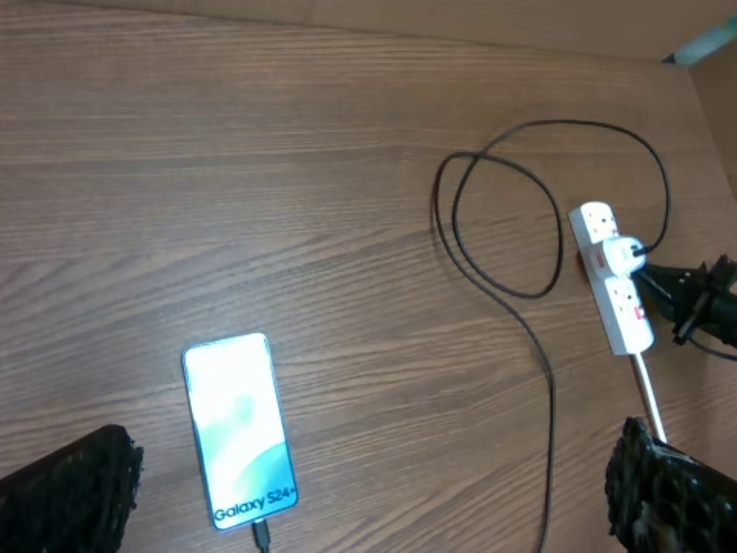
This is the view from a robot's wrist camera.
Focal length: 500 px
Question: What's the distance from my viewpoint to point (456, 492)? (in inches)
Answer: approx. 20.4 inches

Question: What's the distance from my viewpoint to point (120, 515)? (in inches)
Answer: approx. 3.7 inches

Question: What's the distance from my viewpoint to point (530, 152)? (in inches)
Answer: approx. 27.0 inches

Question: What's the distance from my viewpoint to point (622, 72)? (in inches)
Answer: approx. 32.3 inches

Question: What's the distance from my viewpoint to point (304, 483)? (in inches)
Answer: approx. 18.2 inches

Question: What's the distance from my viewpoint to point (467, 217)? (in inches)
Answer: approx. 24.1 inches

